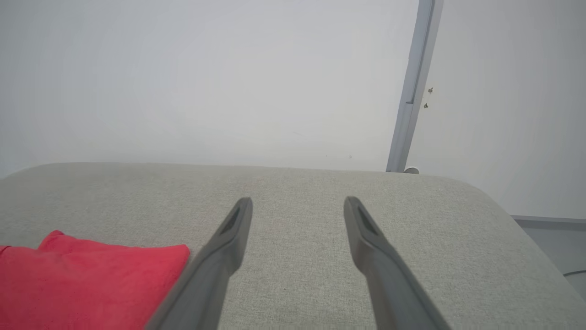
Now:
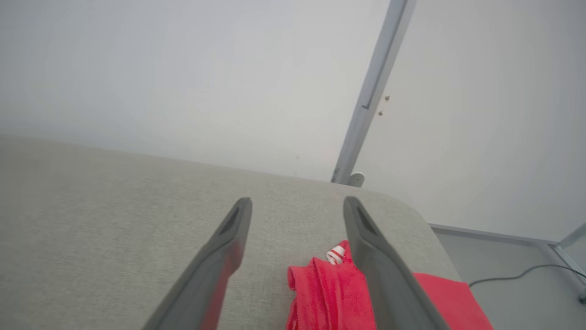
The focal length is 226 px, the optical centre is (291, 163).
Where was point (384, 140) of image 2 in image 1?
[435, 132]
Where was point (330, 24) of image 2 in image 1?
[365, 36]
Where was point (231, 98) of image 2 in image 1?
[287, 114]
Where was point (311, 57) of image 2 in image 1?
[352, 67]
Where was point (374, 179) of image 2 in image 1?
[432, 174]
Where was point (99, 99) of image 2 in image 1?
[186, 131]
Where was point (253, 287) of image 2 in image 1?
[333, 247]
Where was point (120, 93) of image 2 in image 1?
[201, 124]
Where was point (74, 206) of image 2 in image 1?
[186, 202]
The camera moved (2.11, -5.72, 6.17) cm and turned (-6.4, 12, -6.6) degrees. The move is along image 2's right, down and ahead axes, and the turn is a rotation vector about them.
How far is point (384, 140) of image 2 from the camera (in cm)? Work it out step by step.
Match in image 1: (435, 132)
Lens distortion: small
Corrected for the turn = (435, 132) rotated by (6.4, -12, 6.6) degrees = (381, 123)
Shift in y = 123 − 140 = -17 px
Pixels from centre = 123 − 163 = -40 px
Depth = (focal length × move down − pixels from centre × move ahead) ÷ shift = (226 × (-5.72) − (-40) × 6.17) ÷ (-17) = (-1292.72 − (-246.8)) ÷ (-17) = -1045.92 ÷ (-17) = 61.5 cm
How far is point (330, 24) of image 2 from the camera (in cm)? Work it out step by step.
Match in image 1: (365, 36)
Lens distortion: small
Corrected for the turn = (365, 36) rotated by (6.4, -12, 6.6) degrees = (334, 16)
Shift in y = 16 − 24 = -8 px, too small to triangulate
Depth by eye ≈ 44.3 cm
